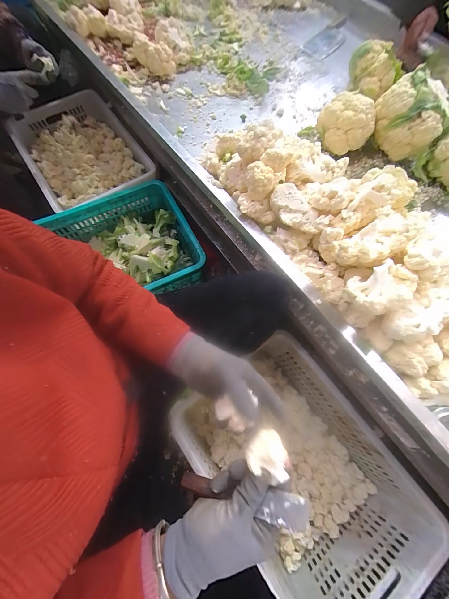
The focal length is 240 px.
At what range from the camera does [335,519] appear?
2.147 ft

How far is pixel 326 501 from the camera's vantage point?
66.9 centimetres

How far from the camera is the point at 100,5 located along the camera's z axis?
834 mm

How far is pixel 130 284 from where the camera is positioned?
13.83 inches

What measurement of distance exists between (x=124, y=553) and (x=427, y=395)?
51.0 centimetres

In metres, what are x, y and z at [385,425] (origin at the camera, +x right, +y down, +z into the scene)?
(0.299, 0.233, 0.458)

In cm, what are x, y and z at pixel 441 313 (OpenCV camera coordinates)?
(36.2, 2.2, 41.0)

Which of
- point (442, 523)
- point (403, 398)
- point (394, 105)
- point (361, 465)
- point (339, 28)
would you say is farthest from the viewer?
point (339, 28)

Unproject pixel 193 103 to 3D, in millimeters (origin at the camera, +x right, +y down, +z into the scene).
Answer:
(-108, -656, 764)

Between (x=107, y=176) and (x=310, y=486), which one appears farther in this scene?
(x=107, y=176)

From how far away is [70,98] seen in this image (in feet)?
2.975

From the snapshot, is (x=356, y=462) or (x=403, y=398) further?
(x=356, y=462)

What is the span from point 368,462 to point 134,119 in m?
1.132

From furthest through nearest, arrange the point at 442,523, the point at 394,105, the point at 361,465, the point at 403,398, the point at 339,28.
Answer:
1. the point at 339,28
2. the point at 361,465
3. the point at 394,105
4. the point at 442,523
5. the point at 403,398

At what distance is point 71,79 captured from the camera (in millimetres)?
1010

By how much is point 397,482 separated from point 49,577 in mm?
689

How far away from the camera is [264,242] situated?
0.505 m

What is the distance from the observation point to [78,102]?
0.904 meters

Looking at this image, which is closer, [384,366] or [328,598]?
[384,366]

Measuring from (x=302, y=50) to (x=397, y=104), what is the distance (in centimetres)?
58.6

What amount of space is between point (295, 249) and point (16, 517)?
0.513 metres

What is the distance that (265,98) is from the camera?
775 mm

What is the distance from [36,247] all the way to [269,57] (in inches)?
44.59
